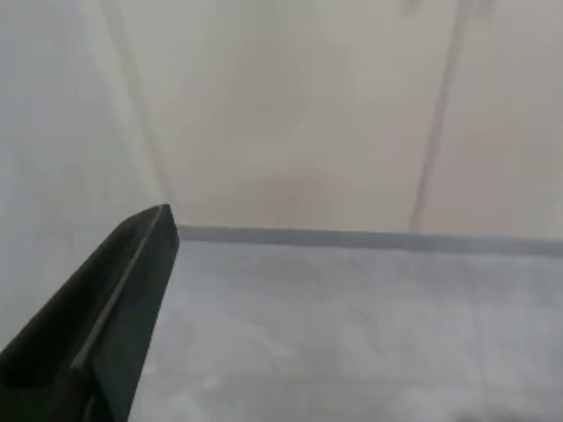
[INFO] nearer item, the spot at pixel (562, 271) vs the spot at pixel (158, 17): The spot at pixel (158, 17).
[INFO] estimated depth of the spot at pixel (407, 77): 668 mm.
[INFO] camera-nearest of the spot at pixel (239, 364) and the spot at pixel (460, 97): The spot at pixel (460, 97).
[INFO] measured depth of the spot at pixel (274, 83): 698 mm.
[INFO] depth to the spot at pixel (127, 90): 735 mm.
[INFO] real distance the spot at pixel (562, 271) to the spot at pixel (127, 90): 816 mm.
